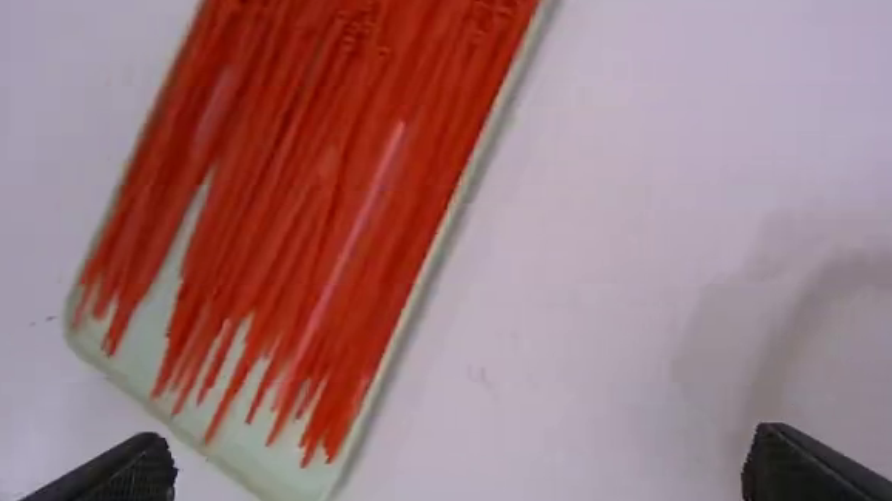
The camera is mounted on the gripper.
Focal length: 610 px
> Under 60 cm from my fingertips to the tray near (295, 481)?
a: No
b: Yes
b
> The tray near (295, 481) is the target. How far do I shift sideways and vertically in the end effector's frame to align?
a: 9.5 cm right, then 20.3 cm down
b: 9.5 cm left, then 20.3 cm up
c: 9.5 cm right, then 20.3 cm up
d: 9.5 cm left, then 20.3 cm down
d
